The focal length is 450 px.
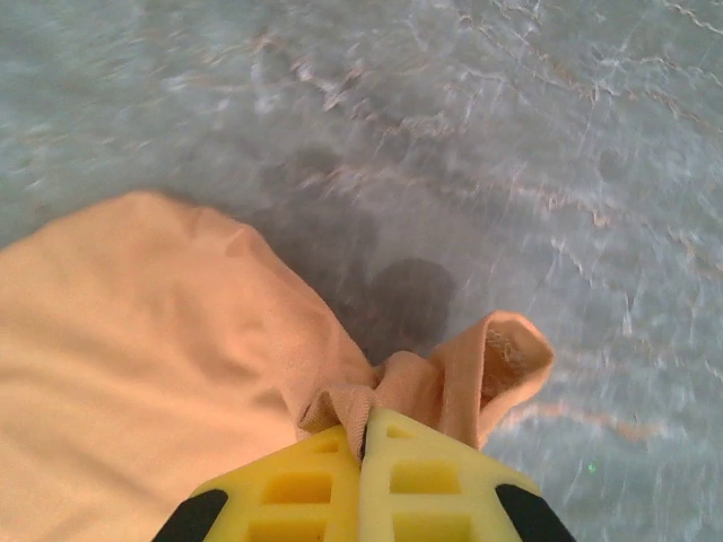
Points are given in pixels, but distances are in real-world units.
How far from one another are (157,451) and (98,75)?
145mm

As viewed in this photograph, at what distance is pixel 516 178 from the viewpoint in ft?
0.601

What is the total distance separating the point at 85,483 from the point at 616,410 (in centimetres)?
23.8

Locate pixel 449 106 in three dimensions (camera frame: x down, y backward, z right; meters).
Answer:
(-0.065, -0.174, 0.037)

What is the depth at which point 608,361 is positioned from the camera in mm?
206

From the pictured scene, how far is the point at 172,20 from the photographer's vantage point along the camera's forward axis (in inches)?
6.19

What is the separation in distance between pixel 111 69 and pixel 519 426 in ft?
0.736

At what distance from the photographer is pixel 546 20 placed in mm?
172

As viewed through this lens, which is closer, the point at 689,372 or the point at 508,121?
the point at 508,121

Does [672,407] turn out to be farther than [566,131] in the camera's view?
Yes

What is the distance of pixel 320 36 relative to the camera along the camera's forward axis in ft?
0.537

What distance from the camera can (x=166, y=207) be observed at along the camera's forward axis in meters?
0.167

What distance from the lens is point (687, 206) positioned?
0.195 metres

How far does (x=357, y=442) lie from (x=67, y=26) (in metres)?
0.172

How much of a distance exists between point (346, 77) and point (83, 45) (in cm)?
9.4

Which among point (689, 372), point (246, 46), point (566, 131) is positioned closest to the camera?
point (246, 46)

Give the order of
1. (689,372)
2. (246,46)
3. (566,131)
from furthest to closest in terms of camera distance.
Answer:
(689,372) > (566,131) > (246,46)

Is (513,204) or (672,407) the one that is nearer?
(513,204)

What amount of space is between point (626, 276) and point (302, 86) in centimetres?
16.2

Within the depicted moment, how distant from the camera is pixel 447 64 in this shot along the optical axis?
171 millimetres

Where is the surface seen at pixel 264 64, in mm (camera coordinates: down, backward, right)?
(-77, -164, -34)

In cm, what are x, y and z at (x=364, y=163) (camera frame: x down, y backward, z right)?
(-4.3, -17.5, 0.3)

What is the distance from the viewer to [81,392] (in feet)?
0.567
